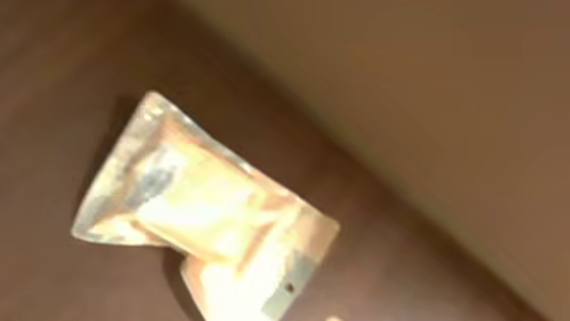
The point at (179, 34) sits 56.7 cm from the camera.
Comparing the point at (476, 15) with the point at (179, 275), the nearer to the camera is the point at (476, 15).
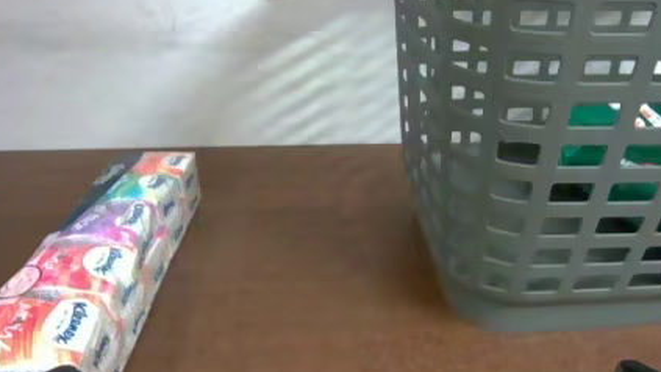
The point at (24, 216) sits 48.9 cm from the camera.
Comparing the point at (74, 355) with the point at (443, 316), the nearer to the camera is the point at (74, 355).
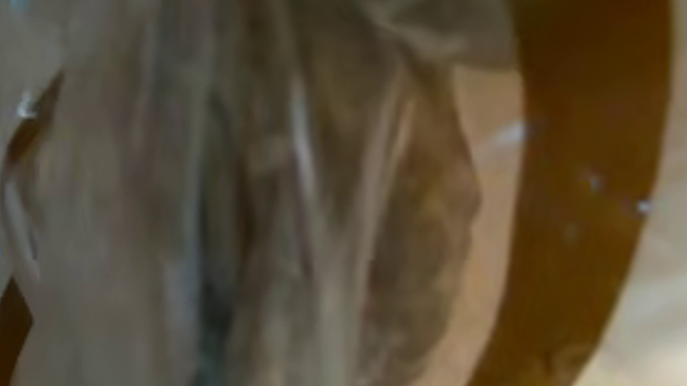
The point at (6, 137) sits 12.1 cm from the camera.
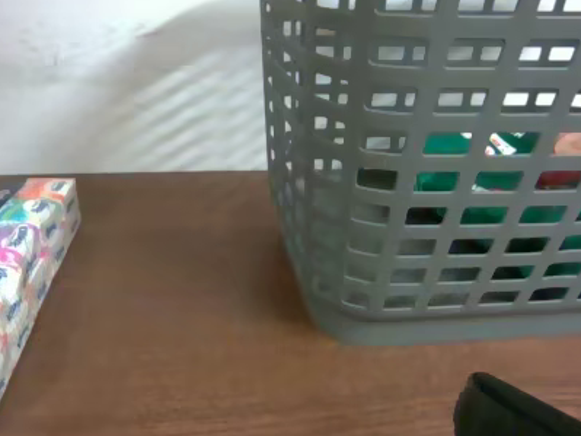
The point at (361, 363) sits 34.4 cm from the camera.
